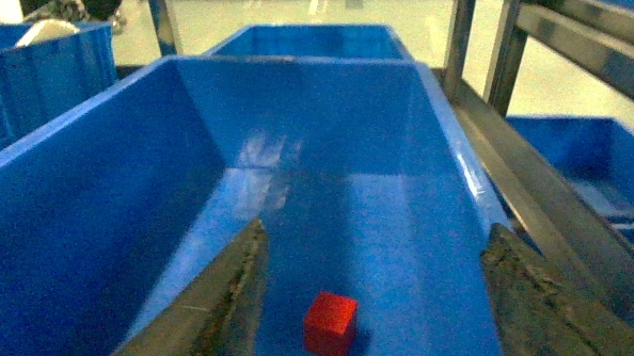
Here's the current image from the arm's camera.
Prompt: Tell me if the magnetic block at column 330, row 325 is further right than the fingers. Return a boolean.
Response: false

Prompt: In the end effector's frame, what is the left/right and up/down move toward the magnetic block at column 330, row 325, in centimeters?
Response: left by 1.8 cm and down by 22.1 cm

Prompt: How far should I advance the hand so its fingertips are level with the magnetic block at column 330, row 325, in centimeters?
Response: 13.7 cm

